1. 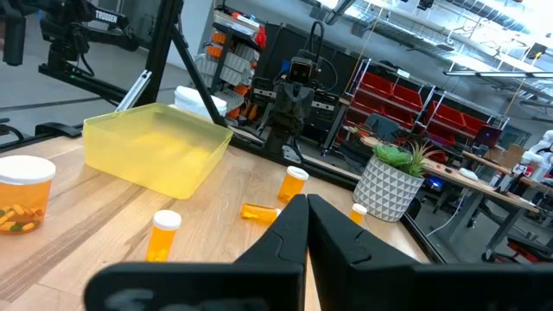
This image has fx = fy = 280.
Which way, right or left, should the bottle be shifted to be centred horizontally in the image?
Right
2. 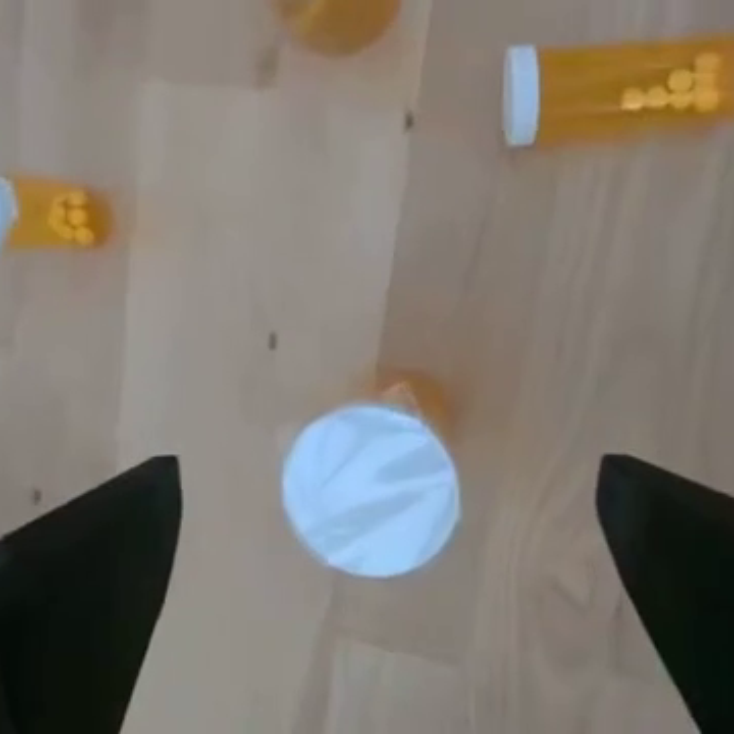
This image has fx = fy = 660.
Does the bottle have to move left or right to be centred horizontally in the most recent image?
Left
